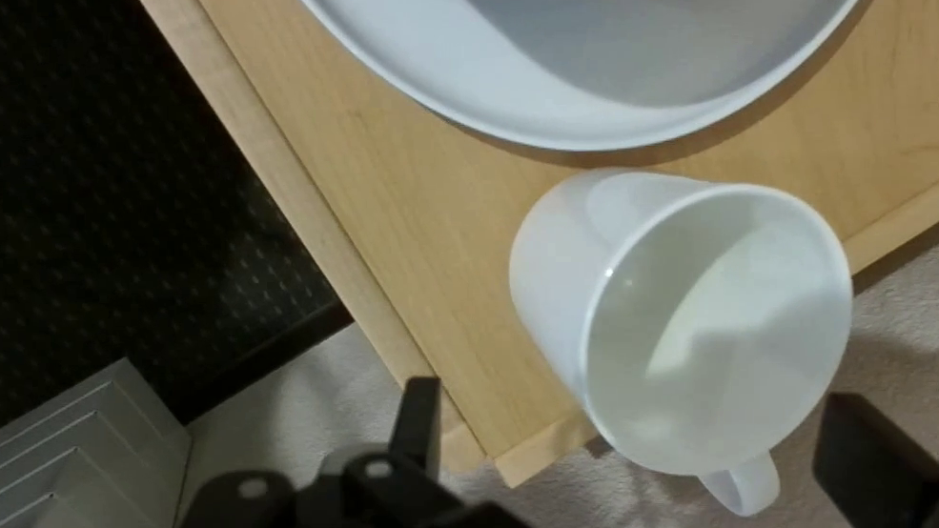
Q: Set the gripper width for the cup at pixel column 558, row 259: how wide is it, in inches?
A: About 3.4in, judging by the image.
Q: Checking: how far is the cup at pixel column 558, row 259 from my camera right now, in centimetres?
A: I'd say 23.0cm.
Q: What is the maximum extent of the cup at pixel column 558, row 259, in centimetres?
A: I'd put the cup at pixel column 558, row 259 at 12.3cm.
